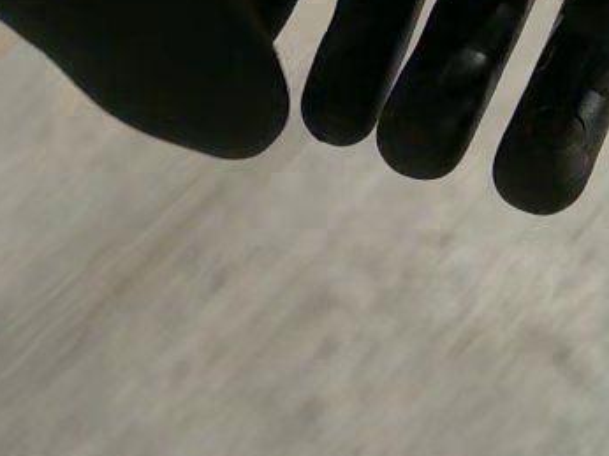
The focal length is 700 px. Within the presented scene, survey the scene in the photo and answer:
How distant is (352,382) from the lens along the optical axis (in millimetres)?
534

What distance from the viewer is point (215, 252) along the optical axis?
575 millimetres

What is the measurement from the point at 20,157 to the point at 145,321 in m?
0.194

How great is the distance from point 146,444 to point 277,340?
0.405ft

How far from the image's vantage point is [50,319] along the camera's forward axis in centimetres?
56.8

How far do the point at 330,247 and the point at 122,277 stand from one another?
0.563 feet

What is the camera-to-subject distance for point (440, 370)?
532mm

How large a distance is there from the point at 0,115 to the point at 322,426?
0.399 m

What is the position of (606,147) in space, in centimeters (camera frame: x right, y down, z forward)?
(25.7, -6.9, 58.1)

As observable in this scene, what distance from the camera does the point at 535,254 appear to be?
55.5cm

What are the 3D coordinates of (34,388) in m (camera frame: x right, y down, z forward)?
(-0.210, 0.125, 0.551)

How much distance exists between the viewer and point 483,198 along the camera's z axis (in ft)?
1.884

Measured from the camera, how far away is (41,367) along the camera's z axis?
0.555 metres

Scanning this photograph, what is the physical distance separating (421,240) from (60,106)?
346mm

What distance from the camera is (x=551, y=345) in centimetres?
53.1

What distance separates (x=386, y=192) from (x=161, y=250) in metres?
0.194

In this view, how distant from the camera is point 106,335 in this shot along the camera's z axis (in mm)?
560

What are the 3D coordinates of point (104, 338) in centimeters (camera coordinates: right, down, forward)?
(-15.8, 8.8, 55.9)
